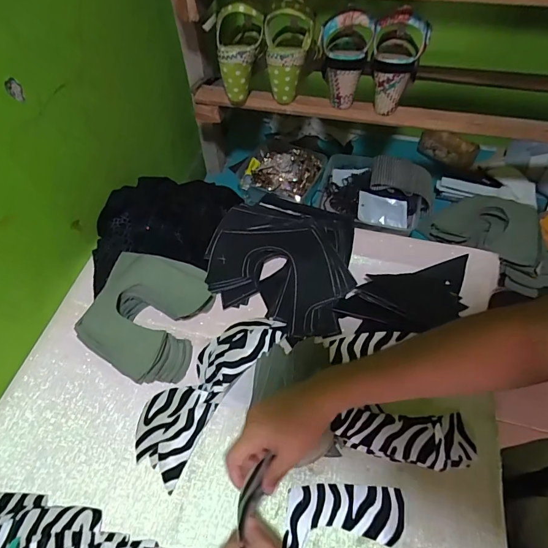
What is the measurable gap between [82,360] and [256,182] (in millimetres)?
480

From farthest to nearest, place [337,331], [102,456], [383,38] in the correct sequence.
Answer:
[383,38] > [337,331] > [102,456]

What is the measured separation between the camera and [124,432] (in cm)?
48.2

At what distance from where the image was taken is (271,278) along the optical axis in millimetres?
604

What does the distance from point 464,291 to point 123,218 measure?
53.9 centimetres

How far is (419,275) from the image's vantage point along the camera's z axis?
1.938 feet

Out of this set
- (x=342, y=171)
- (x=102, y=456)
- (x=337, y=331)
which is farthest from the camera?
(x=342, y=171)

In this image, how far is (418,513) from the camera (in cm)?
44.0

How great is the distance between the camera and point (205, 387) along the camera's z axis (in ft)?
1.67

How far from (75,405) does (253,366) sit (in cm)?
23.3

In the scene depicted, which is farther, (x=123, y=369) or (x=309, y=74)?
(x=309, y=74)

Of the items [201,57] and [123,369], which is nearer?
[123,369]

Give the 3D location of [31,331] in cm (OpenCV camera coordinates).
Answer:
(-33.2, 7.9, 52.7)

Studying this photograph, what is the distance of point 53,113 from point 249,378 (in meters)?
0.43

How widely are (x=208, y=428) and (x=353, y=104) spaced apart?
0.55 meters

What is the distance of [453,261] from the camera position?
1.982ft

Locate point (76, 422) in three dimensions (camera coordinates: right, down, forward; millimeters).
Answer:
(-248, 186, 490)

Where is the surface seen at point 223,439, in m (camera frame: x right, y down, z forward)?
(-0.062, 0.198, 0.478)

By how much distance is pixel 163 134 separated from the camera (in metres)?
0.86

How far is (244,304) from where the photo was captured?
1.898ft

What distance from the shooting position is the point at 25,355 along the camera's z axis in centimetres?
51.8

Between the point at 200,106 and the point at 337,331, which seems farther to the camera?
the point at 200,106

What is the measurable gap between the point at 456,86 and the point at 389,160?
7.17 inches
